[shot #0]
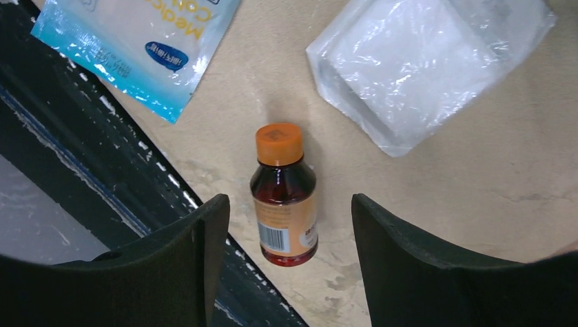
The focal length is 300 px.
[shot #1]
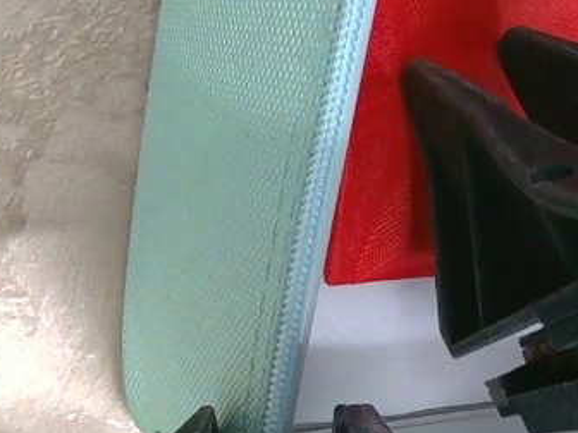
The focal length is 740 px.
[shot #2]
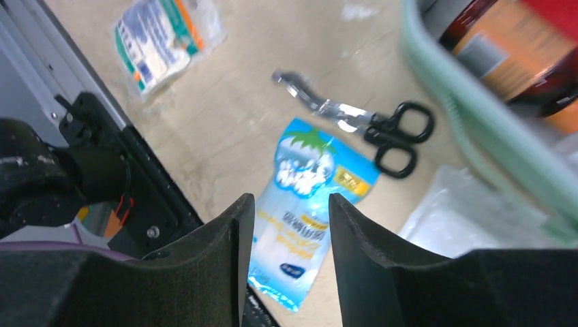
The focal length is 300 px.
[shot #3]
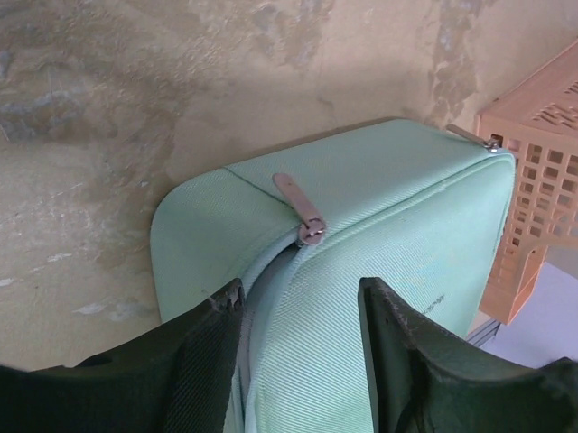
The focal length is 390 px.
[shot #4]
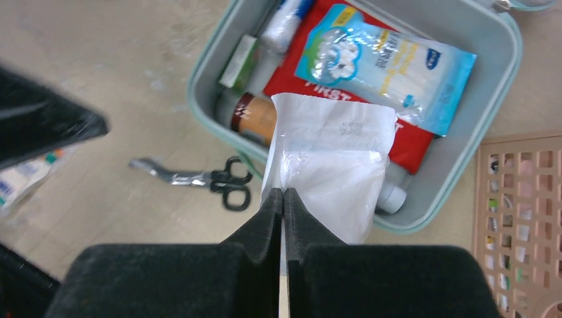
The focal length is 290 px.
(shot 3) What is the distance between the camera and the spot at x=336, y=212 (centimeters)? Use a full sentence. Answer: Measured from the camera, the spot at x=336, y=212 is 18.1 cm away.
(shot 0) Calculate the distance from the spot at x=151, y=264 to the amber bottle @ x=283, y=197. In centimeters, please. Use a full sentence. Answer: The distance separating the spot at x=151, y=264 and the amber bottle @ x=283, y=197 is roughly 12.1 cm.
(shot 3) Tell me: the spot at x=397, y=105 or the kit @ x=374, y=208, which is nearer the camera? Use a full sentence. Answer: Depth-wise, of the spot at x=397, y=105 and the kit @ x=374, y=208, the nearer is the kit @ x=374, y=208.
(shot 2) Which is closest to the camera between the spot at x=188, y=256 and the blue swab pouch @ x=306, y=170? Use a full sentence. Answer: Depth-wise, of the spot at x=188, y=256 and the blue swab pouch @ x=306, y=170, the nearer is the spot at x=188, y=256.
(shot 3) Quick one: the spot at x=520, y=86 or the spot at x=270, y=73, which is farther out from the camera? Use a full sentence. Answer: Of the spot at x=270, y=73 and the spot at x=520, y=86, the more distant from the viewpoint is the spot at x=520, y=86.
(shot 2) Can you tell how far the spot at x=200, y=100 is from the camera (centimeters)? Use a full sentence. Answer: The distance between the lens and the spot at x=200, y=100 is 30.4 cm.
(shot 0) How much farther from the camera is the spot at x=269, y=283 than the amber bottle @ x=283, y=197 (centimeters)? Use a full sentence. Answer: The depth gap between the amber bottle @ x=283, y=197 and the farther spot at x=269, y=283 is 11.5 cm.
